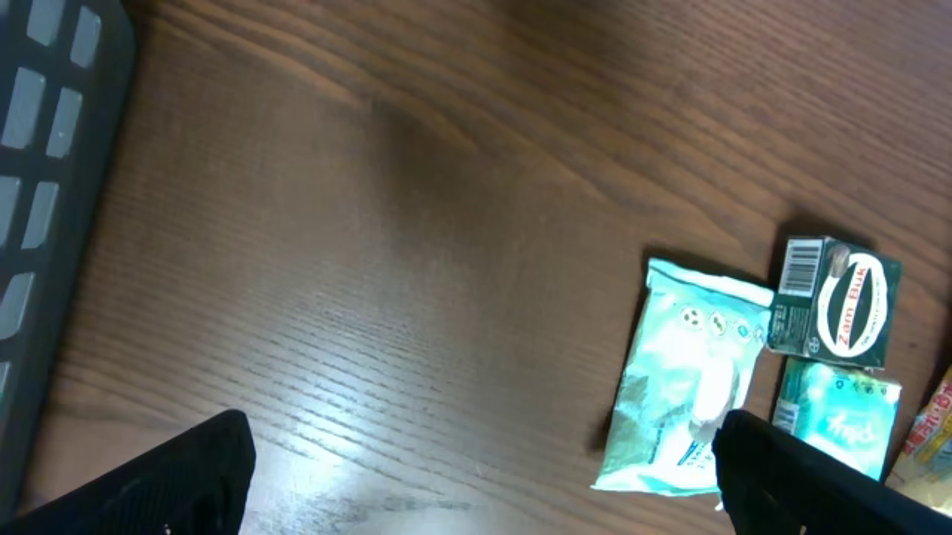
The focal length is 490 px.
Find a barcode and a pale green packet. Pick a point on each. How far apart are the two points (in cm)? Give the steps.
Barcode: pixel (805, 250), depth ≈ 25.8 cm
Pale green packet: pixel (705, 317), depth ≈ 24.4 cm
Gap across the image ≈ 7.0 cm
Depth gap = 25.8 - 24.4 = 1.4 cm
Distance = √(gap across the image² + depth gap²) = √(7.0² + 1.4²) = 7.1 cm
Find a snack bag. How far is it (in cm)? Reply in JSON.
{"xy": [838, 403], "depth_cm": 25.4}
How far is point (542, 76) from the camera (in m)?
0.256
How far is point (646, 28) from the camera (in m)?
0.261
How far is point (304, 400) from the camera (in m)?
0.249
